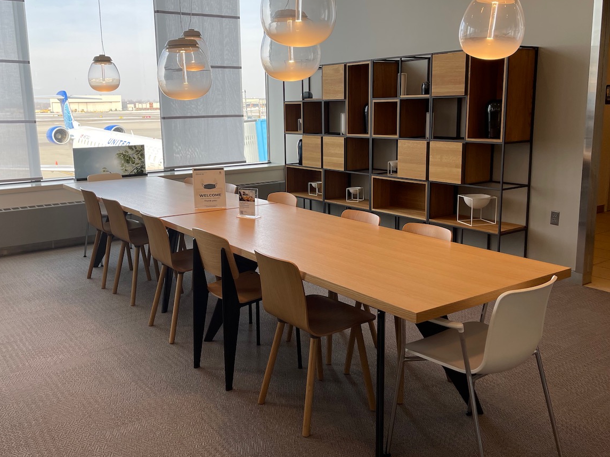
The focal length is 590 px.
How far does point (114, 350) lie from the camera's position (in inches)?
140

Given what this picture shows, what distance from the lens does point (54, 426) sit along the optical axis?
272 centimetres

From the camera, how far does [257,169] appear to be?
7590mm

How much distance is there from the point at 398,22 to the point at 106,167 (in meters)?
3.37

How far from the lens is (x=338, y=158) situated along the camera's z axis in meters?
6.44

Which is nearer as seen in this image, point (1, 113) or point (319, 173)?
point (1, 113)

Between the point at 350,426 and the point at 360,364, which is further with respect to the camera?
the point at 360,364

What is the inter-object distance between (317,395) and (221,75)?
17.4ft

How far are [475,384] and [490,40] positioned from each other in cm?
173

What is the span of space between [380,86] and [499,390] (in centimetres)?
365

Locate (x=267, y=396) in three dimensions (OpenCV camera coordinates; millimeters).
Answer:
(-190, 851, 2975)

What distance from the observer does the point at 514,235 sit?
17.2 feet

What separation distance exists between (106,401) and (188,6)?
536 centimetres

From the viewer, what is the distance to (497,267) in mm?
2608

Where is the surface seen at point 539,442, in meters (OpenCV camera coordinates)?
(1.01, 0.92, 2.56)

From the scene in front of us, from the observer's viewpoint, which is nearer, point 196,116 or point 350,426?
point 350,426

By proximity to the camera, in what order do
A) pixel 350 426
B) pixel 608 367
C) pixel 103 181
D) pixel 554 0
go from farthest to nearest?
pixel 103 181, pixel 554 0, pixel 608 367, pixel 350 426

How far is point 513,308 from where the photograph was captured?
2100 mm

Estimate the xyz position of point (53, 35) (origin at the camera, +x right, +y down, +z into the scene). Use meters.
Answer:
(-2.70, -2.07, 6.22)

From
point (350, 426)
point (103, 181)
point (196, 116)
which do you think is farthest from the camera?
point (196, 116)

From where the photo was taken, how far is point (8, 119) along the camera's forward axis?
19.7 feet

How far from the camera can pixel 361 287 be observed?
2.31 m

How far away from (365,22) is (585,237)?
328 centimetres
